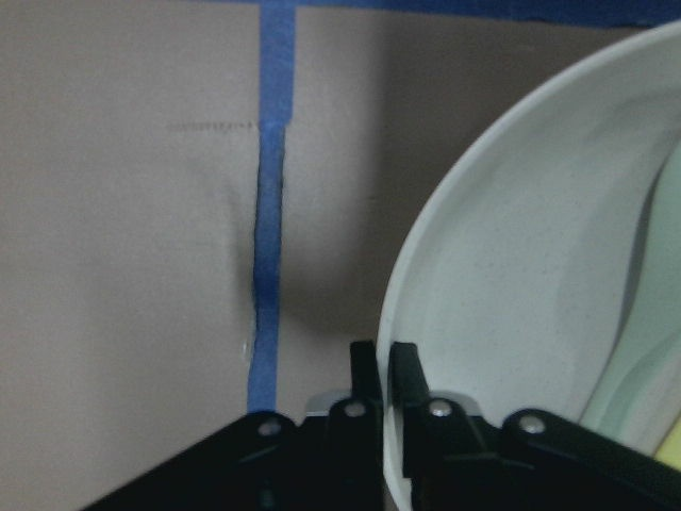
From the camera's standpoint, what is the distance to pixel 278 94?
15.6 cm

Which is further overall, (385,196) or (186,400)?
(186,400)

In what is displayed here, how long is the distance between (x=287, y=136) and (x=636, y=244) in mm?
121

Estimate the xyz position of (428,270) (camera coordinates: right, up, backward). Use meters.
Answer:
(0.025, -0.005, -0.158)

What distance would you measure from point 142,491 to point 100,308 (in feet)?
0.346

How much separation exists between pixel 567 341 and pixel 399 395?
0.267 feet

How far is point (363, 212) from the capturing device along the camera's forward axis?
0.550ft

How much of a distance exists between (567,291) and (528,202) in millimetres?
36

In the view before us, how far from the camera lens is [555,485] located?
97 mm

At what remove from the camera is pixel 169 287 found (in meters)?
0.175

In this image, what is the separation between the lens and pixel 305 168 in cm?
16.3

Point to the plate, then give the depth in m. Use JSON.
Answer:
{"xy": [510, 277], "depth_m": 0.165}

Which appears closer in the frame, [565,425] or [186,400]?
[565,425]

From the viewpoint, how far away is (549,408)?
0.602ft

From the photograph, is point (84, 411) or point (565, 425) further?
point (84, 411)

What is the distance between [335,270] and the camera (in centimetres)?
17.4

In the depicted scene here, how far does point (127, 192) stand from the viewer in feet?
0.539

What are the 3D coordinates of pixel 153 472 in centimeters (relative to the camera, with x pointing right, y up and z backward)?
(-3.7, -4.1, -9.3)
